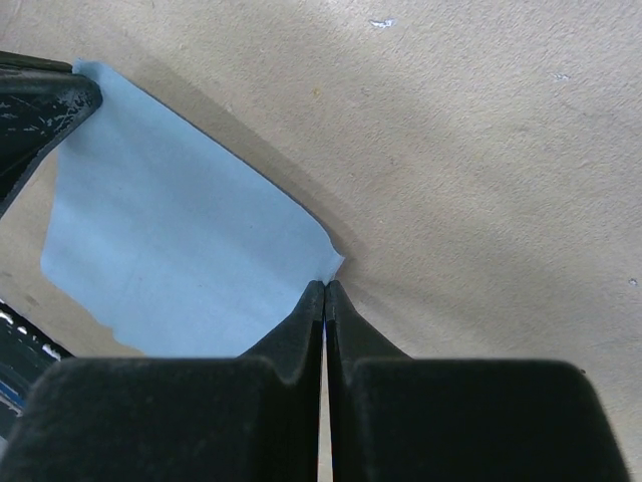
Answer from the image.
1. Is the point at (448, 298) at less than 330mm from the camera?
yes
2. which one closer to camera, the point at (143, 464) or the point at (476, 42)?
The point at (143, 464) is closer.
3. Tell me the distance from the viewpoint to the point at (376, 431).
It's 31mm away.
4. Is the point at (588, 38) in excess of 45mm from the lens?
yes
